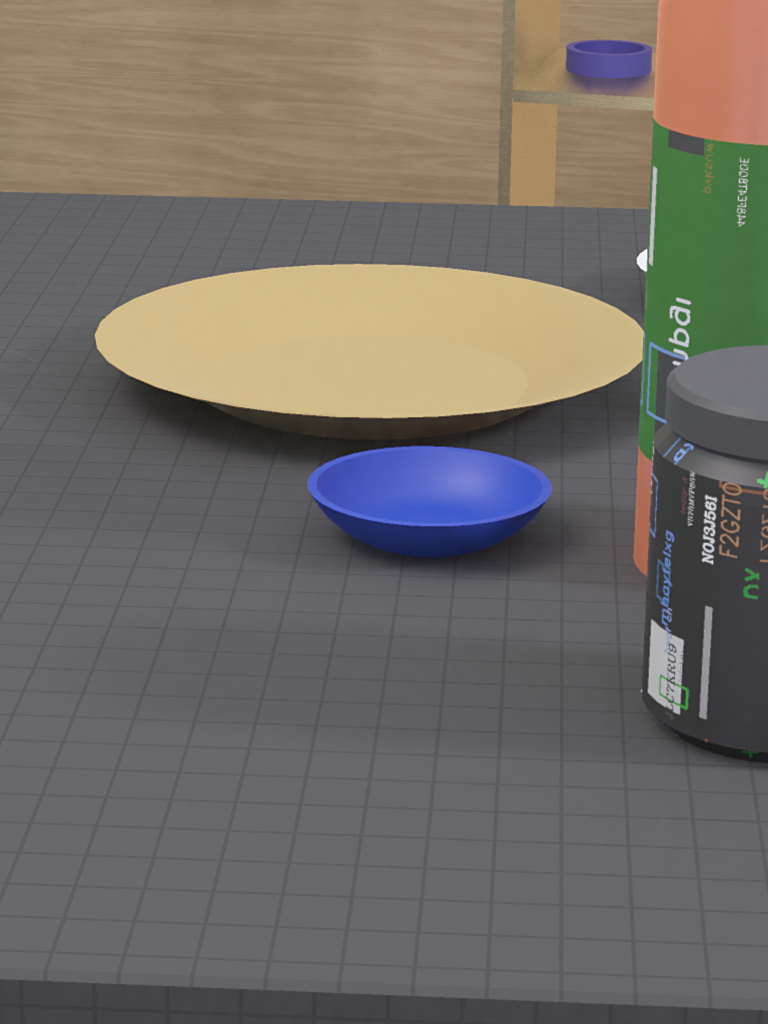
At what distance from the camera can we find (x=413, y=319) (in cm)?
121.0

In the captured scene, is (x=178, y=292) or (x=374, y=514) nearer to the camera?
(x=374, y=514)

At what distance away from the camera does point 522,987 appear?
2.254 feet

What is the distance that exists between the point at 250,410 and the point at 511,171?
198.2cm

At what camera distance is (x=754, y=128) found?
2.878ft

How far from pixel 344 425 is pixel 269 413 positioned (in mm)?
29

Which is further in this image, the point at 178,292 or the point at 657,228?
the point at 178,292

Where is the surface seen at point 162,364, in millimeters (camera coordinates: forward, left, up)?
(1130, 87, 58)

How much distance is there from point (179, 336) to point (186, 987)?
514mm

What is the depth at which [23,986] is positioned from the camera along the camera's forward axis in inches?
27.23

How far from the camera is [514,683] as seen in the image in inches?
33.95

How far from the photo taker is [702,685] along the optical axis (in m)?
0.805

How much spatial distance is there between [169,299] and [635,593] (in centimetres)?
32.8

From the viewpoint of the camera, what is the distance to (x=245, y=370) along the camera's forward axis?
1.151 meters

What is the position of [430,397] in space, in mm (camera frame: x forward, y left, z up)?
(1120, -18, 45)

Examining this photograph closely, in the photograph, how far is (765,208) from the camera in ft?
2.902

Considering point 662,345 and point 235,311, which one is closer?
point 662,345
